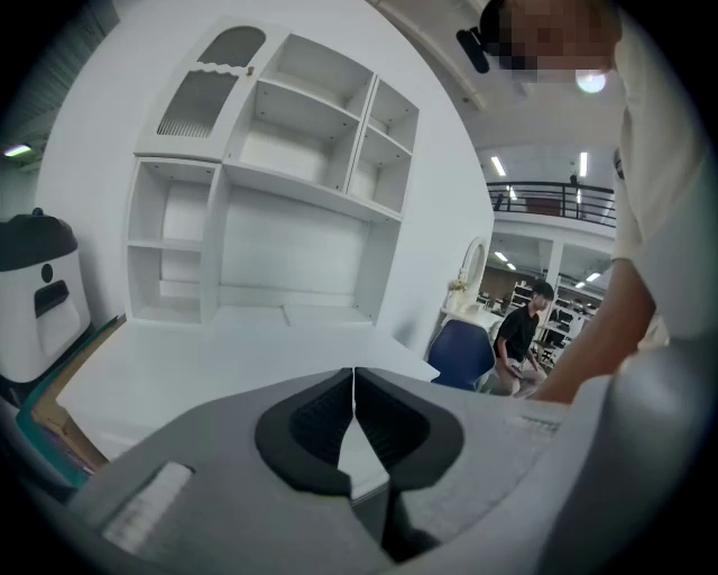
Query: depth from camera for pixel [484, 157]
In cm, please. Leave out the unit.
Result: 337.8
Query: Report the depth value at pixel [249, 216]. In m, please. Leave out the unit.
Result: 0.608
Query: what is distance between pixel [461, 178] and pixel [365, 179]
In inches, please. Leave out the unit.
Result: 44.7
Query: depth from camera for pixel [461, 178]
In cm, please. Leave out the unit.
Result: 128.8
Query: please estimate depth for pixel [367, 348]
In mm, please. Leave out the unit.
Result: 598
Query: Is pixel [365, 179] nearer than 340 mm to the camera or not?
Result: nope
